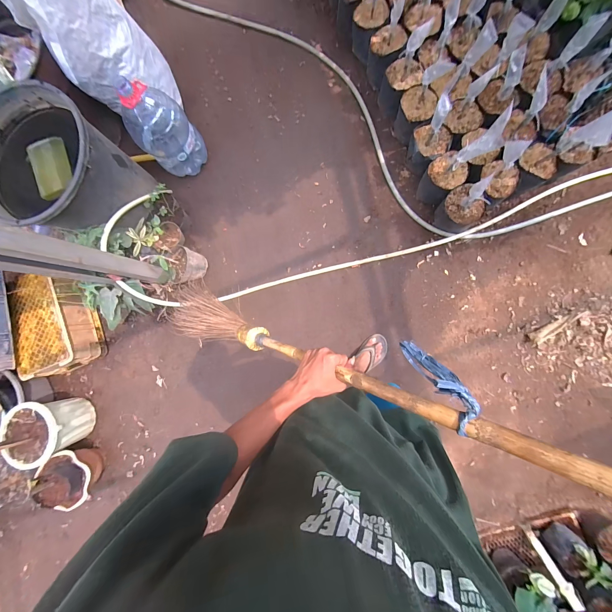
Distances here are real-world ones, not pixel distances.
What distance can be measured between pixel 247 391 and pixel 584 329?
149.8 centimetres

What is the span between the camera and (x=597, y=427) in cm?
113.0

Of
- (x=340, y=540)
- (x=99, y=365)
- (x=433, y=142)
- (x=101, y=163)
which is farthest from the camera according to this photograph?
(x=99, y=365)

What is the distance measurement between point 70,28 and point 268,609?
4.747 feet

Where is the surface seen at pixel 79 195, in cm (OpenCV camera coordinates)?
(-80.4, -39.3, 96.2)

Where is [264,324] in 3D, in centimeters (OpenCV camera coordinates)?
(-19.9, 8.9, 129.8)

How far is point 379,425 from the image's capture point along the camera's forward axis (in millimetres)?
453

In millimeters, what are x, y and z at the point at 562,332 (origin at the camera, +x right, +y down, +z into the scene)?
(1084, 110, 1143)

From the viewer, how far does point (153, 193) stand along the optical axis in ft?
3.86

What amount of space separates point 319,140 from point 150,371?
140.5 centimetres

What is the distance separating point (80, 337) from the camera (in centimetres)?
127.7

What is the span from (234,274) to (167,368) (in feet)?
1.89

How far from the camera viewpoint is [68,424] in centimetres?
118.0

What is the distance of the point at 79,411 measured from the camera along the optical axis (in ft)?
4.08

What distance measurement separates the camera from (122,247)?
113.0 centimetres

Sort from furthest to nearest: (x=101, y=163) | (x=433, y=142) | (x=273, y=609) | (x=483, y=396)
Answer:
(x=483, y=396), (x=433, y=142), (x=101, y=163), (x=273, y=609)

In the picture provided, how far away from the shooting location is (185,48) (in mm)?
1339

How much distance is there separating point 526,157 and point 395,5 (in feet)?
2.46

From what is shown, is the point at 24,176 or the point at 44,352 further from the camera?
the point at 44,352

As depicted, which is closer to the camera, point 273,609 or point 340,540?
point 273,609

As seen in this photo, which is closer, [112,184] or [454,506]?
[454,506]

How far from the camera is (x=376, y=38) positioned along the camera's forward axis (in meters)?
1.12

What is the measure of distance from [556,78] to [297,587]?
162.2 centimetres
